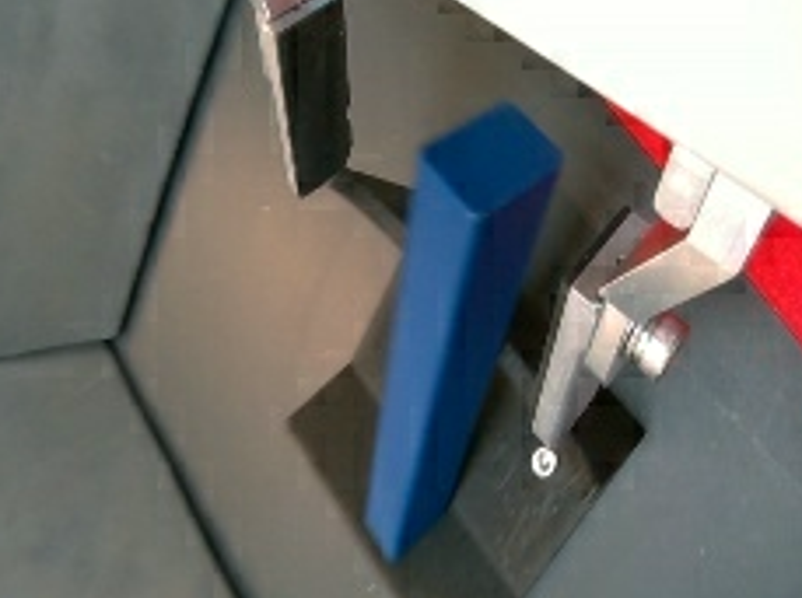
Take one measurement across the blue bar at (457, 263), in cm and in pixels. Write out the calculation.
Actual size ≈ 14.6 cm
Edge pixels: (372, 531), (507, 108)
Apparent size = sqrt((507 - 372)^2 + (531 - 108)^2) = 444 px
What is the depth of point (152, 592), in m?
0.345
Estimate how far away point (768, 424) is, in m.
0.190
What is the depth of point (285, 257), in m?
0.309
